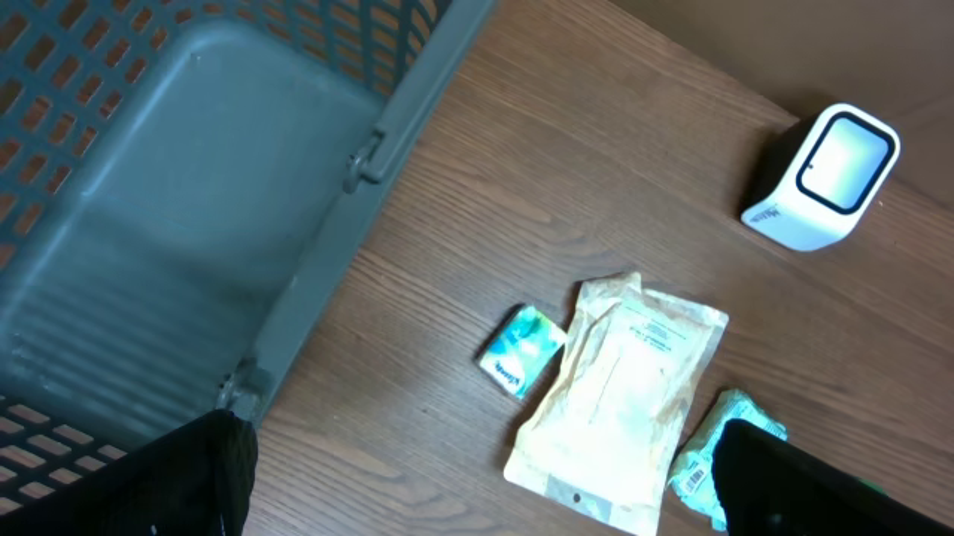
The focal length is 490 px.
Operator: From the camera's view, the small teal packet at <528, 341> is not on which side of the white barcode scanner: left or right?
Robot: Right.
Operator: Which has fewer pixel columns between it and the image's right edge: the small teal packet at <528, 341> or the white barcode scanner?
Robot: The white barcode scanner.
Operator: With y pointing up, when moving the mouse from the pale green packet at <690, 471> to the white barcode scanner, is the vertical offset positive or negative?
Robot: Positive.
Operator: If the screen darkens row by row starting at the bottom, which of the white barcode scanner or the beige pouch goes dark first?
Robot: The beige pouch.
Operator: If a gripper can open just wide enough to grasp the small teal packet at <528, 341>, can it open wide enough to grasp the white barcode scanner?
Robot: No.
